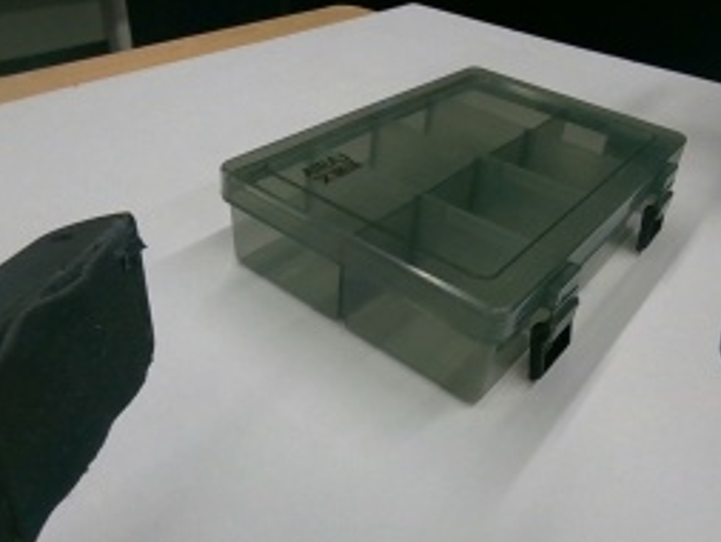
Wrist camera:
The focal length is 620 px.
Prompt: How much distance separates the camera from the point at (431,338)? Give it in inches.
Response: 8.6 inches.

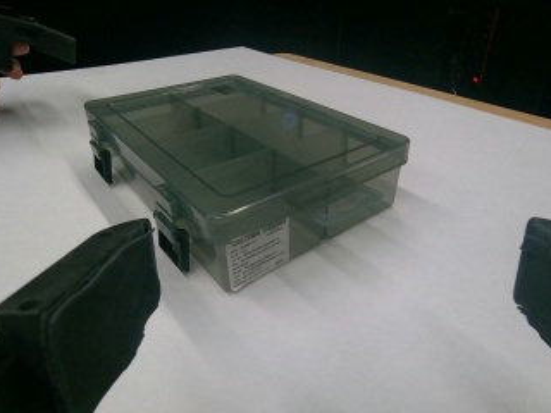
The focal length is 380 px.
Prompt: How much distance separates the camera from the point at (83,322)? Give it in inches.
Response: 2.5 inches.

